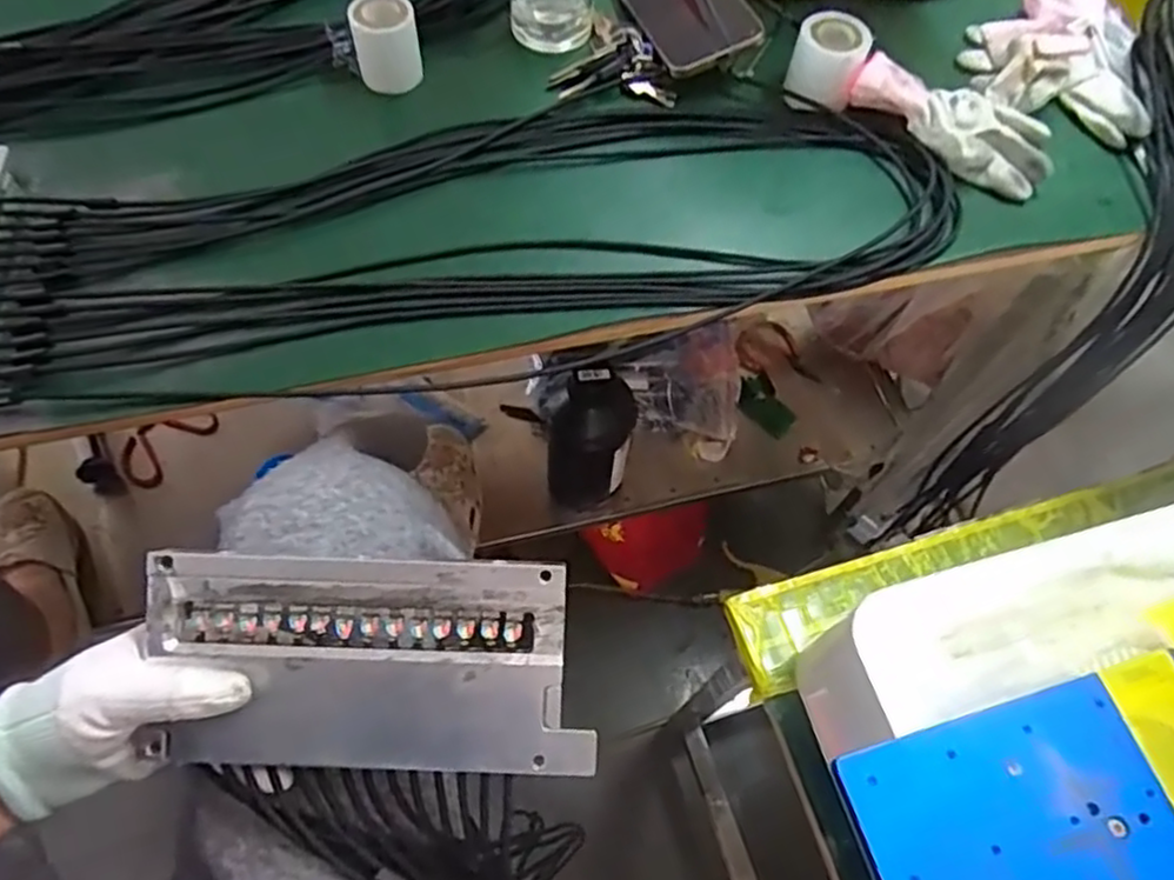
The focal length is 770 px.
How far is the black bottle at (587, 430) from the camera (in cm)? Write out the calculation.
Edge pixels: (607, 366), (569, 510)
Physical size ≈ 15.8 cm
Size in the image = √((607 - 569)² + (510 - 366)²) = 149 px
Depth = focal length × physical size / size in the image = 770 × 15.8 / 149 = 81.7 cm
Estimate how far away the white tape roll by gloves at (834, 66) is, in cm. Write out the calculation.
Edge pixels: (848, 13), (810, 100)
Physical size ≈ 7.2 cm
Size in the image = √((848 - 810)² + (100 - 13)²) = 95 px
Depth = focal length × physical size / size in the image = 770 × 7.2 / 95 = 58.4 cm
